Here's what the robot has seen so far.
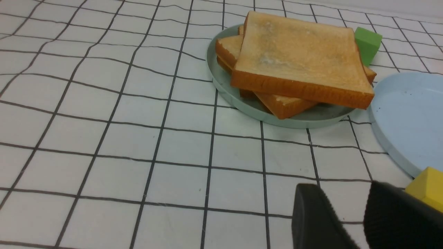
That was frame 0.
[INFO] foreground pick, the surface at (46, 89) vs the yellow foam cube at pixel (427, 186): the yellow foam cube at pixel (427, 186)
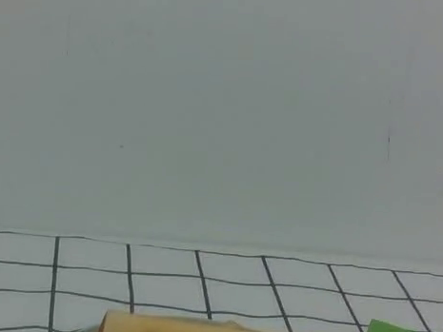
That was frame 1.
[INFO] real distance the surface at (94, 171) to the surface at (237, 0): 14.3 centimetres
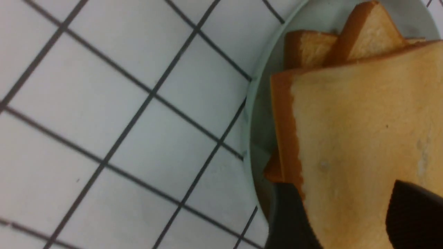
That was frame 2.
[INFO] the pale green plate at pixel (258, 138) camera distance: 18.6 centimetres
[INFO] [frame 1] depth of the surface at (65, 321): 47.9 centimetres
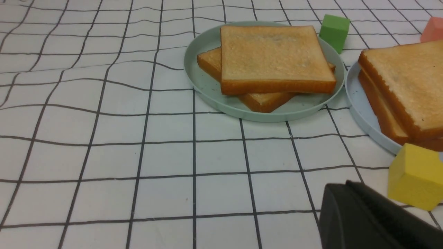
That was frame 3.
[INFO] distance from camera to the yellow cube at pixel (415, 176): 23.8 centimetres
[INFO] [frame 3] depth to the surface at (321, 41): 39.5 centimetres
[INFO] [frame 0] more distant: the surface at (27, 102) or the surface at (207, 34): the surface at (207, 34)
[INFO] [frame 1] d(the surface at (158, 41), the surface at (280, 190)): 13.6 centimetres
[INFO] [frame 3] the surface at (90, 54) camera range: 38.4 centimetres
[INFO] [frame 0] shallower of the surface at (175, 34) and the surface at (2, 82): the surface at (2, 82)
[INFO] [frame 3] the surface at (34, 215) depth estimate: 23.8 centimetres
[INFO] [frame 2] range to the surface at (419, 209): 10.0 centimetres
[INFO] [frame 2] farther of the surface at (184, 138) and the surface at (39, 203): the surface at (184, 138)
